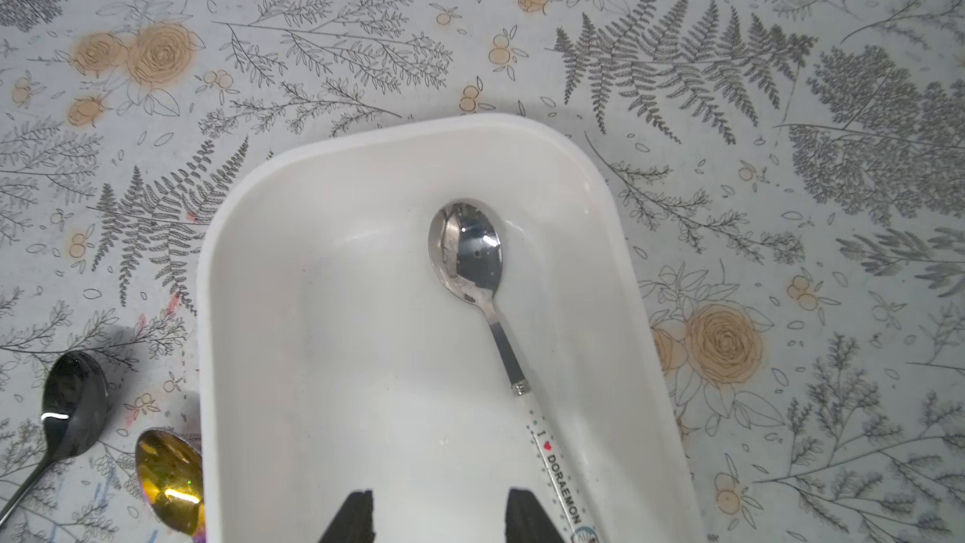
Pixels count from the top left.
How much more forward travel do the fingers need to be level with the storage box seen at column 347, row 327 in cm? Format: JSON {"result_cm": 11.2}
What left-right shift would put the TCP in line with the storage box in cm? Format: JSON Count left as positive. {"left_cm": 5.0}
